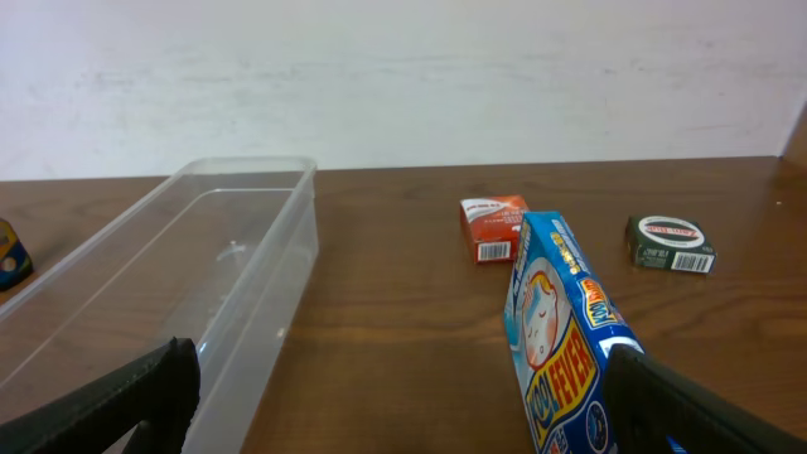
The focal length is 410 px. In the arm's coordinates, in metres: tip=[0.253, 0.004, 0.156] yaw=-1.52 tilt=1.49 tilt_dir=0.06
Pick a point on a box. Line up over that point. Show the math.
Box: pixel (492, 213)
Where the gripper would land: below the image
Offset right in the image ≈ 0.082 m
Offset up in the image ≈ 0.307 m
Image right, in the arm's axes = (cos(yaw), sin(yaw)) = (cos(-1.52), sin(-1.52)) = (0.051, -0.999)
Image up, in the arm's axes = (-sin(yaw), cos(yaw)) = (0.999, 0.051)
Move = offset right × image right + offset up × image up = 0.082 × (0.051, -0.999) + 0.307 × (0.999, 0.051) = (0.311, -0.066) m
Goal = tip + move = (0.253, 0.004) + (0.311, -0.066) = (0.564, -0.062) m
Length of the move = √(0.311² + (-0.066)²) = 0.318 m
Already lined up (within 0.02 m)? 0.318 ≥ 0.02, so no
